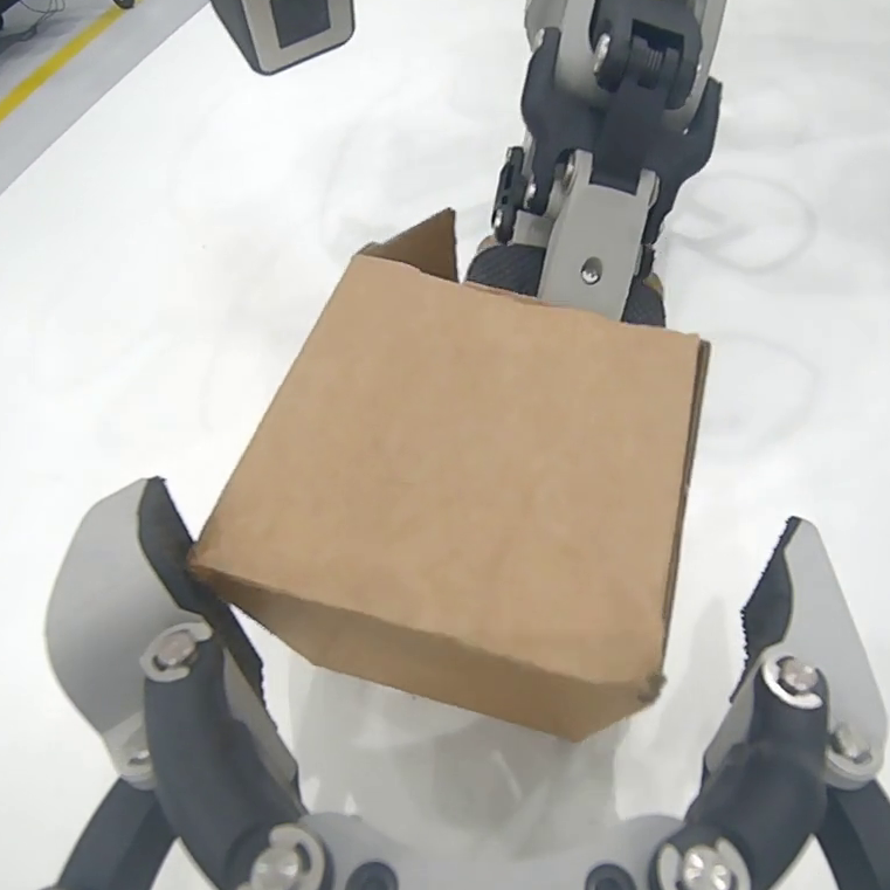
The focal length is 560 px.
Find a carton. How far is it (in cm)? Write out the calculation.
Location: (473, 503)
Edge pixels: (250, 443), (678, 548)
Span in the image = √((678 − 250)² + (548 − 443)²) = 441 px
Physical span ≈ 8.3 cm
Distance from the camera = focal length × physical span / span in the image = 560 × 8.3 / 441 = 10.5 cm
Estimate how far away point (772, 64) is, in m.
0.328
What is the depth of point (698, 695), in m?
0.163
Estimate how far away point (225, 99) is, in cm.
30.8
